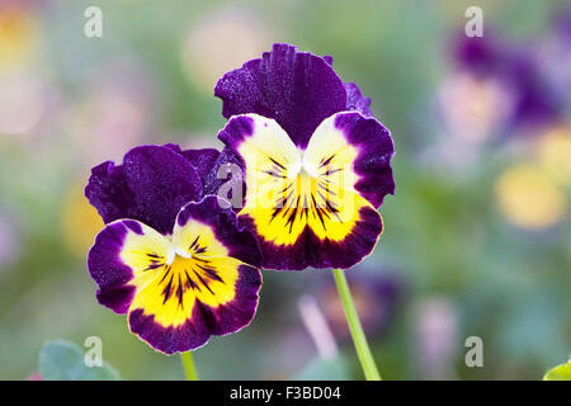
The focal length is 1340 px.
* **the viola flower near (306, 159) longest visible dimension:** 4.5 centimetres
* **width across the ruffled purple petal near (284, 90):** 2.6 centimetres
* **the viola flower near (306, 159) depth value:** 26.4 centimetres
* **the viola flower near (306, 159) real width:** 2.9 centimetres
